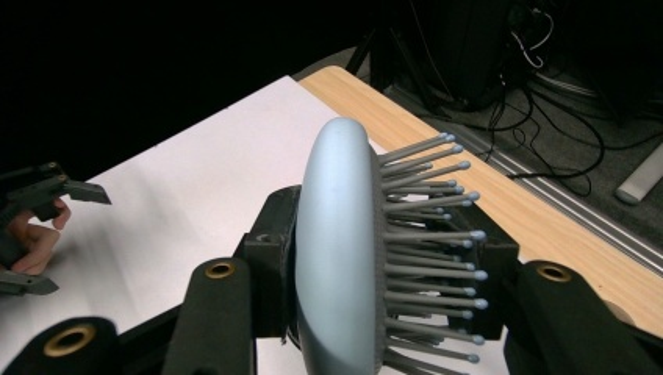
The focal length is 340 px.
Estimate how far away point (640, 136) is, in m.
1.30
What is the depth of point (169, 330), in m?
0.07
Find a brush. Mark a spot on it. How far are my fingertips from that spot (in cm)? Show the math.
Where the fingertips would meet: at (357, 207), depth: about 11.2 cm
Brush: at (388, 277), depth: about 8.3 cm
Forward = object depth - fingertip depth = 8.3 - 11.2 = -2.9 cm
Right of the fingertips: about 0.5 cm
Down from the fingertips: about 1.5 cm
Distance = sqrt(forward^2 + right^2 + down^2) = sqrt((-2.9)^2 + 0.5^2 + 1.5^2) = 3.3 cm
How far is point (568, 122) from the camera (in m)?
1.39
